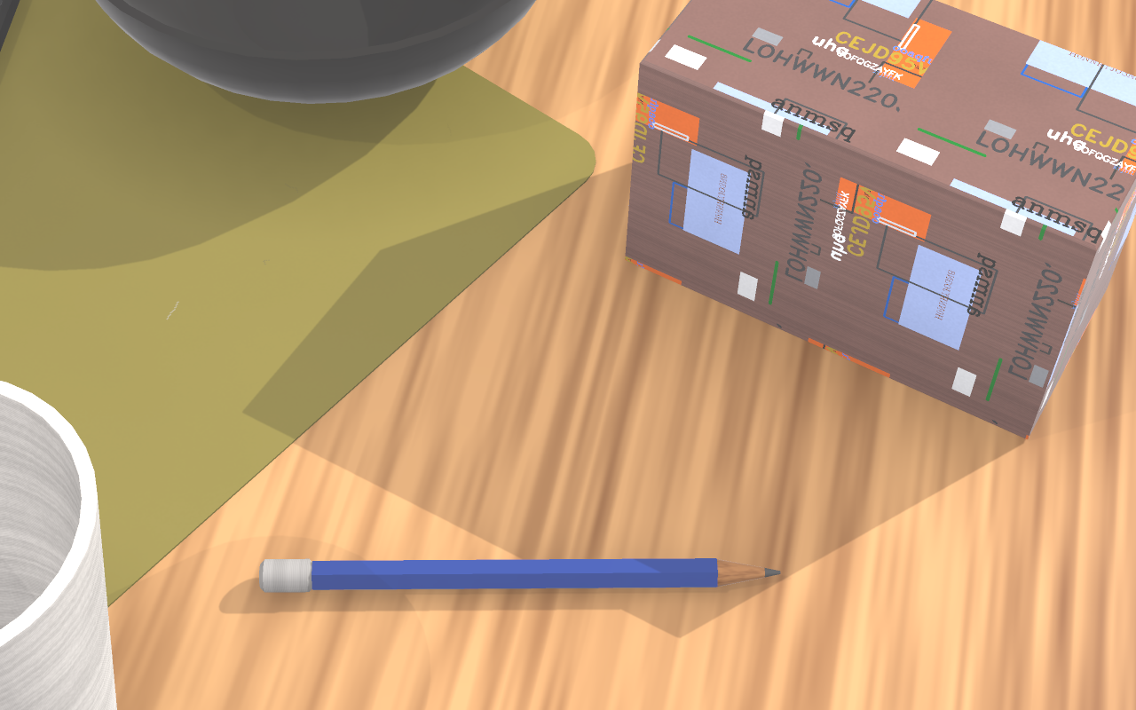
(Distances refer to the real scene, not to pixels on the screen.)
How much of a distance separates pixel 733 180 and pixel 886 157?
0.046 meters

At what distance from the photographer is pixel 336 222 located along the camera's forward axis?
53.8 cm

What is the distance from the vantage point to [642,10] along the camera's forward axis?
1.957ft

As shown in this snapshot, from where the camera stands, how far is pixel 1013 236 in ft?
1.475

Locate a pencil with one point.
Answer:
(502, 574)

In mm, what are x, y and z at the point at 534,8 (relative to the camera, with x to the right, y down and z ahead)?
(-10, -107, 596)

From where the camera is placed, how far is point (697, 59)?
18.66 inches

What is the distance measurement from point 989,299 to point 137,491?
216mm

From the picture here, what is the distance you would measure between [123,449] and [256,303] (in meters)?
0.056

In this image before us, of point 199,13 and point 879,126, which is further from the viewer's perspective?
point 199,13

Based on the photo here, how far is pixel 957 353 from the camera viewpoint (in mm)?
488

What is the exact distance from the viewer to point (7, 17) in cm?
57.9

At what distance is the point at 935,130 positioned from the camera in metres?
0.461

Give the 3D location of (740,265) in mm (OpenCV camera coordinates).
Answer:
(46, -24, 508)

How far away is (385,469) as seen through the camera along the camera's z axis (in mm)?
487

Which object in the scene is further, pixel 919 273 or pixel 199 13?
pixel 199 13

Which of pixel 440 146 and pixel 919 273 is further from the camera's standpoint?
pixel 440 146
